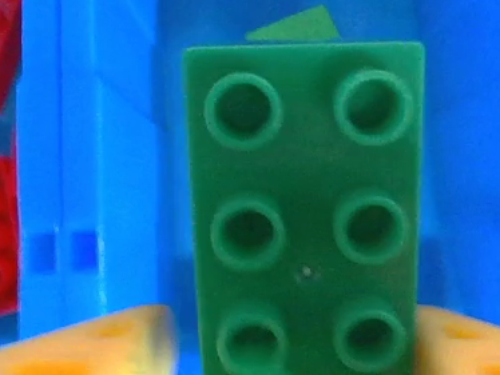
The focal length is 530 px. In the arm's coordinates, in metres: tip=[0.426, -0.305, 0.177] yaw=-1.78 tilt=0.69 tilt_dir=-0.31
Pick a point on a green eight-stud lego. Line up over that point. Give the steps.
Green eight-stud lego: pixel (305, 242)
Going straight down, the gripper lands at: (284, 298)
Gap right in the picture ~ 0.002 m
Gap up in the picture ~ 0.011 m
Picture right, in the arm's axes = (cos(yaw), sin(yaw)) = (cos(-1.78), sin(-1.78)) = (-0.208, -0.978)
Picture up, in the arm's axes = (-sin(yaw), cos(yaw)) = (0.978, -0.208)
Move = gap right * picture right + gap up * picture up = 0.002 * (-0.208, -0.978) + 0.011 * (0.978, -0.208) = (0.010, -0.004) m
Goal = tip + move = (0.426, -0.305) + (0.010, -0.004) = (0.436, -0.309) m
Length of the move = sqrt(0.010**2 + (-0.004)**2) = 0.011 m
Already lined up (within 0.02 m)? 0.011 < 0.02, so yes
